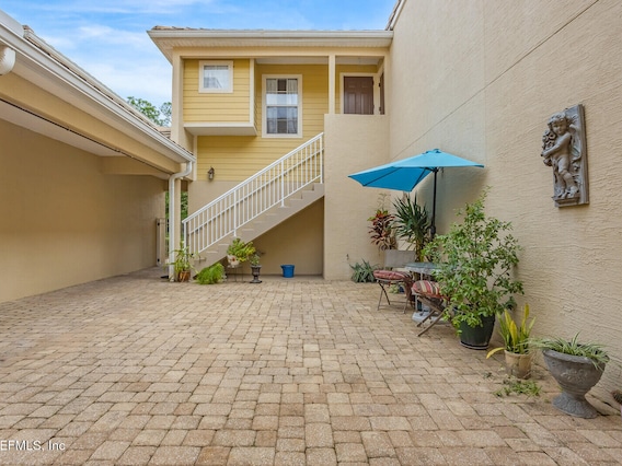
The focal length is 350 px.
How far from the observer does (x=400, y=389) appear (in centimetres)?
265

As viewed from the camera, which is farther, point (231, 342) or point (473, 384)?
point (231, 342)

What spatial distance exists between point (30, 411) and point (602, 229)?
4061 mm

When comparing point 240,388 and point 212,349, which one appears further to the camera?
point 212,349

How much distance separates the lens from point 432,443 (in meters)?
1.99

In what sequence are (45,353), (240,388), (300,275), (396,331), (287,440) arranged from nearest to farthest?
(287,440)
(240,388)
(45,353)
(396,331)
(300,275)

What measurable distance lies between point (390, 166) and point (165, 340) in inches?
144

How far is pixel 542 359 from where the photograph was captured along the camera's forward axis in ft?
10.4

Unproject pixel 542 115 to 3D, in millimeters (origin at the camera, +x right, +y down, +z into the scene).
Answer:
(2019, -1030, 3140)

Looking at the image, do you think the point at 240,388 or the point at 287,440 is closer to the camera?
the point at 287,440

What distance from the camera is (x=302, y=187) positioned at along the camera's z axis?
8139 mm

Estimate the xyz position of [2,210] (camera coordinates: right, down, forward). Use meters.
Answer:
(-4.88, -0.35, 5.31)

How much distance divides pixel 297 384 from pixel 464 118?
158 inches

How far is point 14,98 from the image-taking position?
3286 mm

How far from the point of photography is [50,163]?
21.1 feet

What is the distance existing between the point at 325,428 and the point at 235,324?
2459mm

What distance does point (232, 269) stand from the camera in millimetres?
8952

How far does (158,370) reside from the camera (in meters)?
2.91

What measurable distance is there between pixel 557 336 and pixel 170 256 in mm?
7158

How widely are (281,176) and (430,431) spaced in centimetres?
645

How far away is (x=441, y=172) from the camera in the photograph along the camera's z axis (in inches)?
220

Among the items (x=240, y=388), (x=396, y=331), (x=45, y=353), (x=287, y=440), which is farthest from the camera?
(x=396, y=331)

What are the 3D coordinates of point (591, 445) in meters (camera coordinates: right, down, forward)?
(1.55, 1.18, 2.00)
